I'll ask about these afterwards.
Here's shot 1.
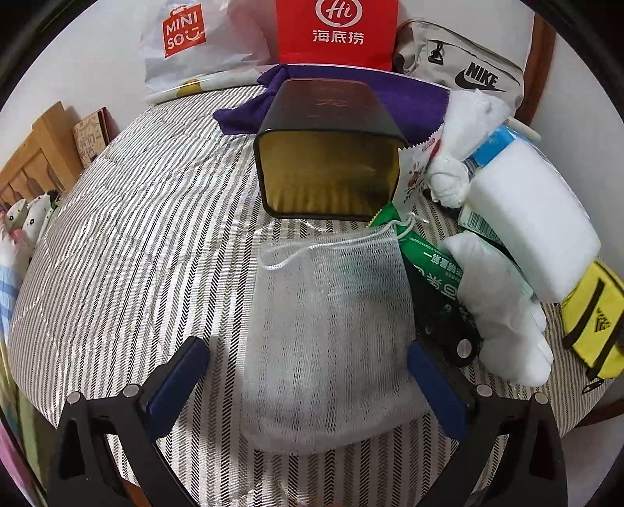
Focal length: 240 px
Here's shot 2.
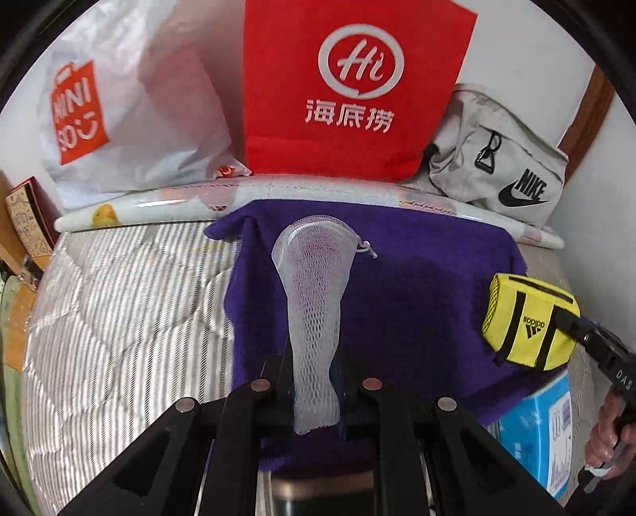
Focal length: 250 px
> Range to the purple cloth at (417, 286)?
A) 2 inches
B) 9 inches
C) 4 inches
B
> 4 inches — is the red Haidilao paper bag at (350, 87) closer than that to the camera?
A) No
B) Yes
A
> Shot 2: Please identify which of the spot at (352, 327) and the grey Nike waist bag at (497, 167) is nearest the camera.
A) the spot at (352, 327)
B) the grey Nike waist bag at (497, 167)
A
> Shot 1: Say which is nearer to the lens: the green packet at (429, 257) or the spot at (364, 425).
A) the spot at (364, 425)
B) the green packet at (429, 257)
A
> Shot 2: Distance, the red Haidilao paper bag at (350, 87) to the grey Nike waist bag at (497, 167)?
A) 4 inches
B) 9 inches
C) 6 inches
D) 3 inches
B
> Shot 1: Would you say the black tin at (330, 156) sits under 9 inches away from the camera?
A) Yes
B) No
A
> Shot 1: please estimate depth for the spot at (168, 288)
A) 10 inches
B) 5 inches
B
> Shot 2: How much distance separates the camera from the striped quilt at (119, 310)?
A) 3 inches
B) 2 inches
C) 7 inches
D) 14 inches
C
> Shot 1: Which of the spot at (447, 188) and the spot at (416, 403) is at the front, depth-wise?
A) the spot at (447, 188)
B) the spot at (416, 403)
B
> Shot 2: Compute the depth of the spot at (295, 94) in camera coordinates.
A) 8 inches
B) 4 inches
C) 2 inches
A
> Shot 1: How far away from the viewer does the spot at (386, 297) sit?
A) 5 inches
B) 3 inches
A
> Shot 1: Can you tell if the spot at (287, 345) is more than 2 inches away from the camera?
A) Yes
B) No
A
